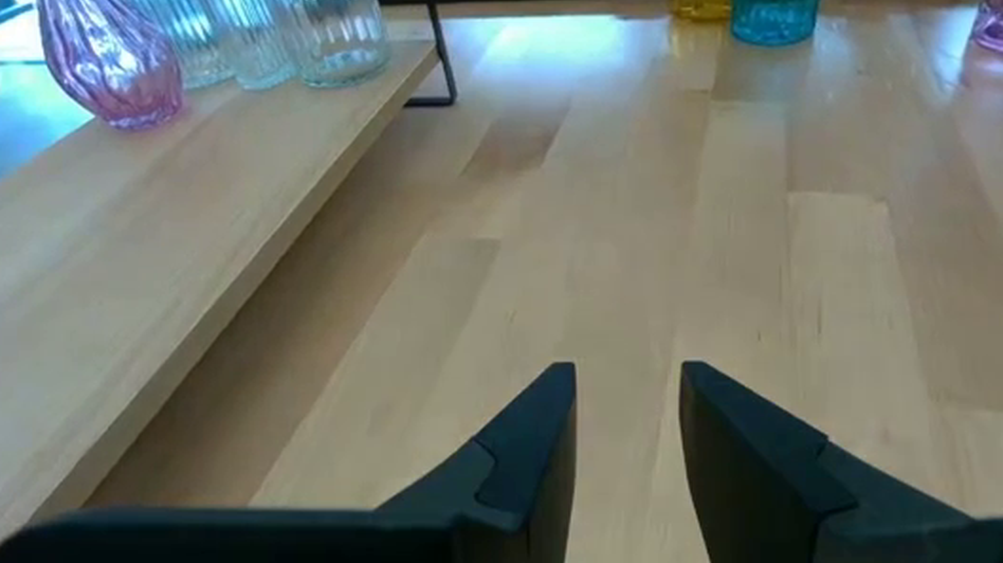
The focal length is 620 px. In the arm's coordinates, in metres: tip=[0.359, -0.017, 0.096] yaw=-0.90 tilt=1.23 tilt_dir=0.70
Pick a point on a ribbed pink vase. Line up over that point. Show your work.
Ribbed pink vase: pixel (110, 55)
Going straight down, the gripper lands: below the image
Offset right in the image ≈ -0.259 m
Offset up in the image ≈ 0.259 m
Image right, in the arm's axes = (cos(yaw), sin(yaw)) = (cos(-0.90), sin(-0.90)) = (0.622, -0.783)
Image up, in the arm's axes = (-sin(yaw), cos(yaw)) = (0.783, 0.622)
Move = offset right × image right + offset up × image up = -0.259 × (0.622, -0.783) + 0.259 × (0.783, 0.622) = (0.042, 0.364) m
Target = tip + move = (0.359, -0.017) + (0.042, 0.364) = (0.401, 0.347) m
Distance to move = √(0.042² + 0.364²) = 0.366 m
Already lined up (within 0.02 m)? 0.366 ≥ 0.02, so no
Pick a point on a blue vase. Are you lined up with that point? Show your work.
Blue vase: pixel (784, 16)
Going straight down, the gripper lands: below the image
Offset right in the image ≈ 0.142 m
Offset up in the image ≈ 0.391 m
Image right, in the arm's axes = (cos(yaw), sin(yaw)) = (cos(-0.90), sin(-0.90)) = (0.622, -0.783)
Image up, in the arm's axes = (-sin(yaw), cos(yaw)) = (0.783, 0.622)
Move = offset right × image right + offset up × image up = 0.142 × (0.622, -0.783) + 0.391 × (0.783, 0.622) = (0.394, 0.132) m
Target = tip + move = (0.359, -0.017) + (0.394, 0.132) = (0.753, 0.115) m
Distance to move = √(0.394² + 0.132²) = 0.416 m
Lined up (within 0.02 m)? 0.416 ≥ 0.02, so no
